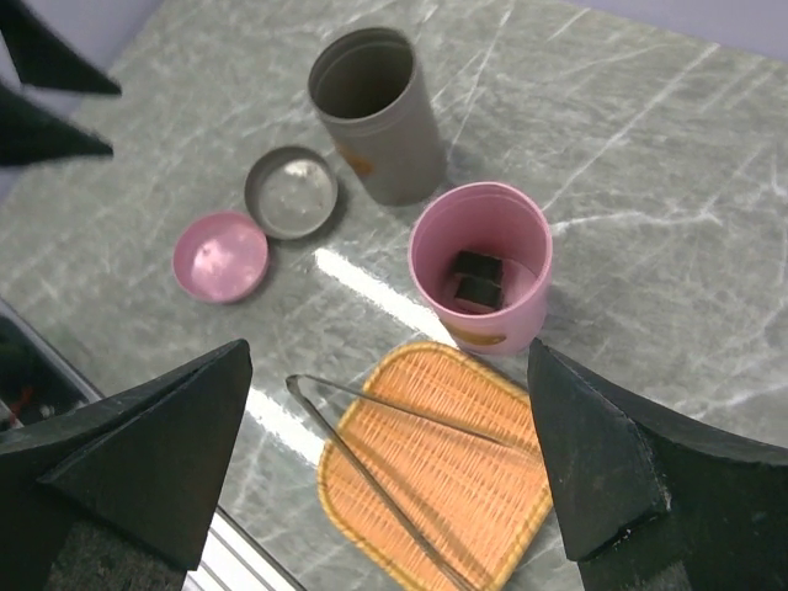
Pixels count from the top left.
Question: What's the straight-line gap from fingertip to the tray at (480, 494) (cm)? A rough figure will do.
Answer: 34 centimeters.

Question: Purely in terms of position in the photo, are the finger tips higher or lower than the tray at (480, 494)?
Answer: Higher.

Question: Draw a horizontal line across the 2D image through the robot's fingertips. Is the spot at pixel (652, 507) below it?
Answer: Yes.

